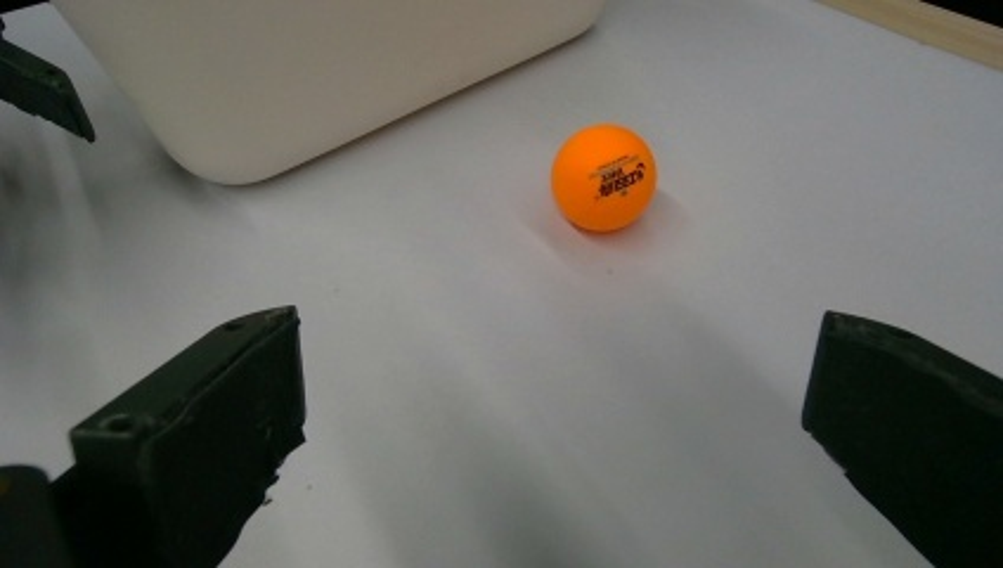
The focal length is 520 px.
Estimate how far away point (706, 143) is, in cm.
24.0
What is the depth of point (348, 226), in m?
0.220
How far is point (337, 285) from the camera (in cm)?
20.1
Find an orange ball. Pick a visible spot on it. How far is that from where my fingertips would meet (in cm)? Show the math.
Where the fingertips would meet: pixel (541, 313), depth ≈ 11.2 cm
Orange ball: pixel (604, 173), depth ≈ 18.1 cm
Forward = object depth − fingertip depth = 18.1 − 11.2 = 6.9 cm
Right of the fingertips ≈ 2.8 cm
Down from the fingertips ≈ -4.5 cm
Total distance = √(forward² + right² + down²) = √(6.9² + 2.8² + (-4.5)²) = 8.7 cm
